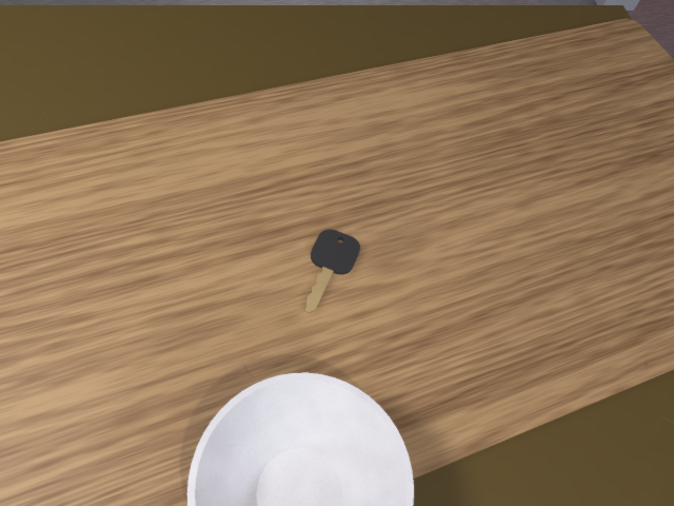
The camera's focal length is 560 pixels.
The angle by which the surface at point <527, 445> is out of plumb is 90°.
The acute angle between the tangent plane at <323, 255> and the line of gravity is 90°.
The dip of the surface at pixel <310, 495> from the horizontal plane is 0°.
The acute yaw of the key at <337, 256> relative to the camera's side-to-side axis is 68°.
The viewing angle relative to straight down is 31°.
